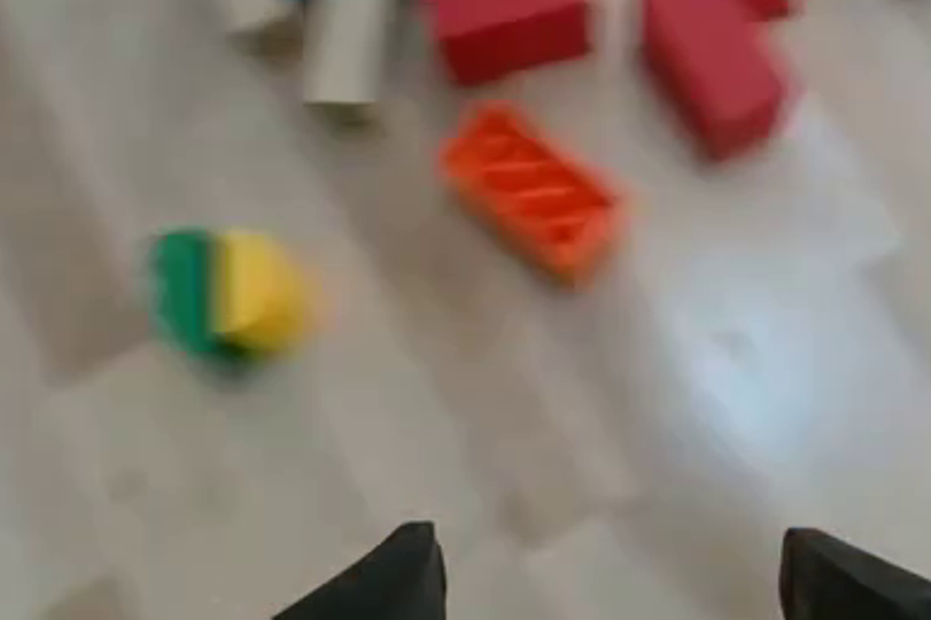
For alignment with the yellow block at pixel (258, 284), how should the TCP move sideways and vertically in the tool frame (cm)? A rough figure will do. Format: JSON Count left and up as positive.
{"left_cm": 11, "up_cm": 1}

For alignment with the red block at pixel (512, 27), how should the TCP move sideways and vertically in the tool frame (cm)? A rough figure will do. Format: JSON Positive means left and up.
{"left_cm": 2, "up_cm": 9}

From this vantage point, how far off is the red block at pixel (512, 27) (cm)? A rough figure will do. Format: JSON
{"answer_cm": 28}

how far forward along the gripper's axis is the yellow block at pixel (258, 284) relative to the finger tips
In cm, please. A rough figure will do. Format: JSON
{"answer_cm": 18}

